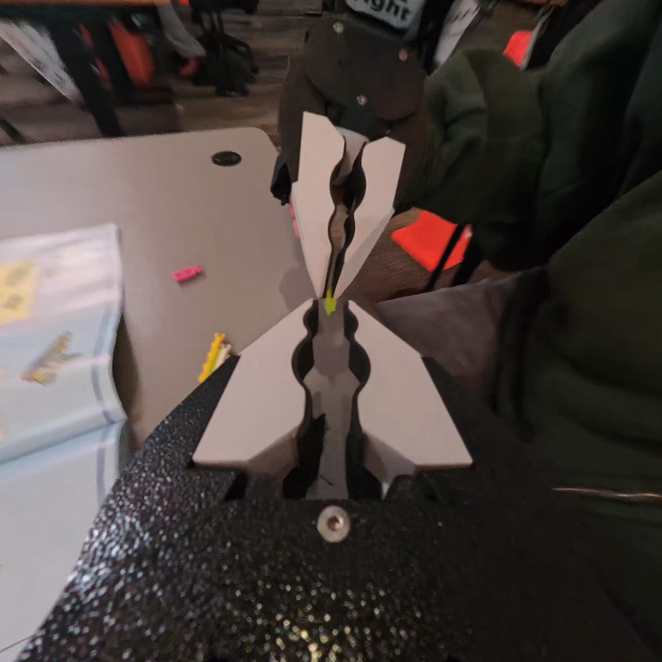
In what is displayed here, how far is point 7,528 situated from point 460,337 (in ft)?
1.170

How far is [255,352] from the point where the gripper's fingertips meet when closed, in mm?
65

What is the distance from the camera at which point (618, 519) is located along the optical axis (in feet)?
0.536

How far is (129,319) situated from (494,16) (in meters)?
3.058

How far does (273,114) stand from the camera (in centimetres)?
199.9

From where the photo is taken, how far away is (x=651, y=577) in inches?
6.11

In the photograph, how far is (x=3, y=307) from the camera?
20.0 cm

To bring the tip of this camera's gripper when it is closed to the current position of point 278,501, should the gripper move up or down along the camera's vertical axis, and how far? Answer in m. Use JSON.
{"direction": "down", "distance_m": 0.048}

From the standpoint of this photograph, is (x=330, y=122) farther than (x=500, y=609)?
Yes

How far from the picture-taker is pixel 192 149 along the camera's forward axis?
33.5 centimetres

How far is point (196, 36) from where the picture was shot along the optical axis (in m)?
2.286

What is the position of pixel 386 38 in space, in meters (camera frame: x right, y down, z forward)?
(0.032, -0.171, 0.163)

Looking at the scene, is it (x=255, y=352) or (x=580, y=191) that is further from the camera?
(x=580, y=191)

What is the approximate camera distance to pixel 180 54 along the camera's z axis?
2.132 m

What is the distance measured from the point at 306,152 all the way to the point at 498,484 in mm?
170

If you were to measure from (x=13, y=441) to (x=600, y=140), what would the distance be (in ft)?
1.374

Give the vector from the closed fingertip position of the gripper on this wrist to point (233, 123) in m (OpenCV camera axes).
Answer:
(-0.658, -1.383, 1.724)

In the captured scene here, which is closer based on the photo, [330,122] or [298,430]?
[298,430]

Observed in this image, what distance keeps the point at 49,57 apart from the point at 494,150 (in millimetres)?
2672

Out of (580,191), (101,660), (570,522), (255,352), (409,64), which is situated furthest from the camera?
(580,191)

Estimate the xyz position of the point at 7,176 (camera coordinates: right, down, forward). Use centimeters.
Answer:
(-32.7, -15.6, 28.1)

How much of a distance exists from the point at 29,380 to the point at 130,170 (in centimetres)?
25.2

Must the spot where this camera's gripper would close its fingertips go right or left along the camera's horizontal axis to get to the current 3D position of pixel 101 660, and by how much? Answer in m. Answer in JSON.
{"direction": "left", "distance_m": 0.030}

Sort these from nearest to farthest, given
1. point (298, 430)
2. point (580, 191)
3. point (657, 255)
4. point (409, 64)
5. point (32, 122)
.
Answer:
point (298, 430) < point (657, 255) < point (409, 64) < point (580, 191) < point (32, 122)

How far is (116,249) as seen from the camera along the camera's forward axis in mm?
238

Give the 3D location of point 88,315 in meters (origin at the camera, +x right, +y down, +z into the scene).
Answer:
(-0.175, -0.011, 0.200)

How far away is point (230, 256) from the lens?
0.244 m
